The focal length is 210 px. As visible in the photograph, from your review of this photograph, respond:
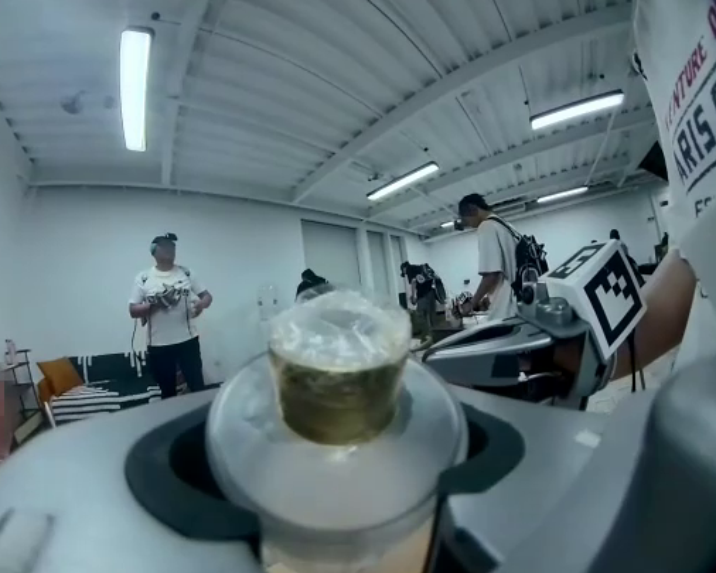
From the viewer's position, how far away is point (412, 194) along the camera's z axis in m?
4.15

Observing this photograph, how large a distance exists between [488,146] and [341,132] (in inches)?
89.05

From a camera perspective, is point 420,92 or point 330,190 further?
point 330,190

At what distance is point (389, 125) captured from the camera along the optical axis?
1979mm

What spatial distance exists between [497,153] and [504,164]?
0.711ft

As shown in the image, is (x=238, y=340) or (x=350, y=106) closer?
(x=350, y=106)

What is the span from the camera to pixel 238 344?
2.73 m

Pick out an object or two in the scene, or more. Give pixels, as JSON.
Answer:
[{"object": "ribbed white ceiling", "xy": [312, 51]}]

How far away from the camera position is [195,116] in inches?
54.77

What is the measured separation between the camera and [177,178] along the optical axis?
6.852 ft

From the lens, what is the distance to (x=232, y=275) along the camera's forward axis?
109.23 inches

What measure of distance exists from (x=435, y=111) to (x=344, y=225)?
300.8 centimetres

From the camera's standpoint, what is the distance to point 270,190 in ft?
10.28

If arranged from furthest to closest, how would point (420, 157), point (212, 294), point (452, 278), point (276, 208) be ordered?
point (452, 278), point (276, 208), point (420, 157), point (212, 294)

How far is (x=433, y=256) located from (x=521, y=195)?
3118 mm

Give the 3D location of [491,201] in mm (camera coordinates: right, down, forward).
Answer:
(3283, -2032, 4613)

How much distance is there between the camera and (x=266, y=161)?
2.47 metres

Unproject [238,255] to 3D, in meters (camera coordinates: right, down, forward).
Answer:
(-1.773, -0.466, 2.861)
